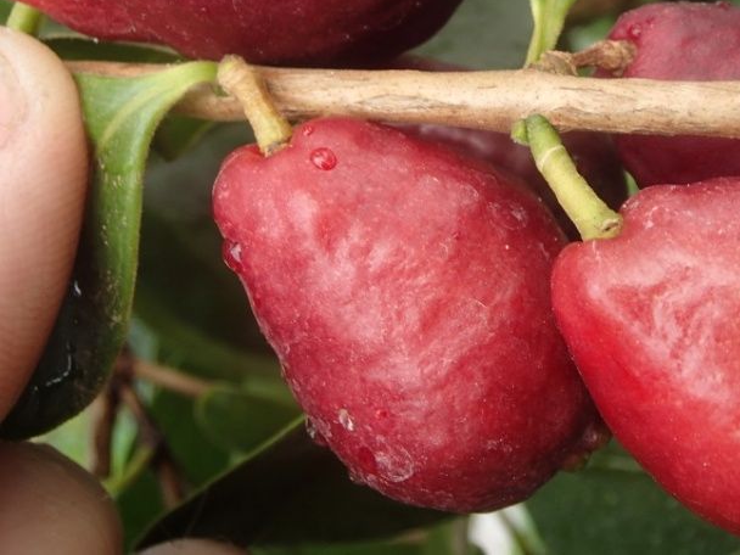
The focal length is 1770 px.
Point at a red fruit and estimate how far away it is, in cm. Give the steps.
Position in the image: (407, 309)
Endpoints: (286, 149), (538, 485)
Apparent size = sqrt((538 - 286)^2 + (485 - 149)^2) = 420 px
True size ≈ 3.0 cm
Depth = focal length * true size / apparent size = 1770 * 3.0 / 420 = 12.6 cm
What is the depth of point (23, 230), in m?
0.134
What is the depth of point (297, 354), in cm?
12.7
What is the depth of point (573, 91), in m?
0.131
